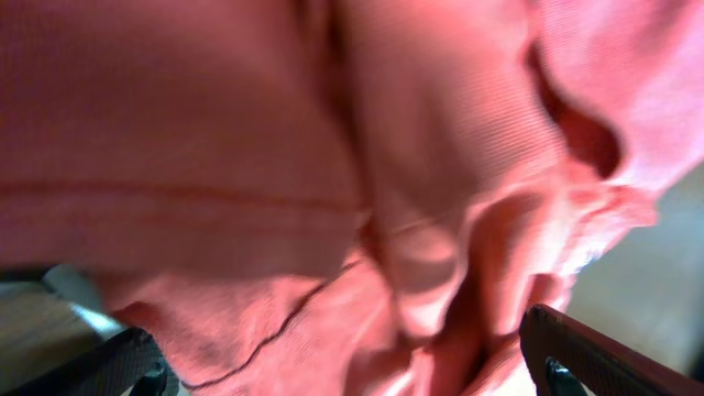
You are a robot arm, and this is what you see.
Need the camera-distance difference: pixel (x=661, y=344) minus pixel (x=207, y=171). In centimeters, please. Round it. 28 cm.
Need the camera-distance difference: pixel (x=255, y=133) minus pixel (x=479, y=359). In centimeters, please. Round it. -5 cm.
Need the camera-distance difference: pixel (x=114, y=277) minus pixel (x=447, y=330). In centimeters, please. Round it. -6 cm.
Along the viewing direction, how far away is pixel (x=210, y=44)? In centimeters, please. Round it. 6 cm.
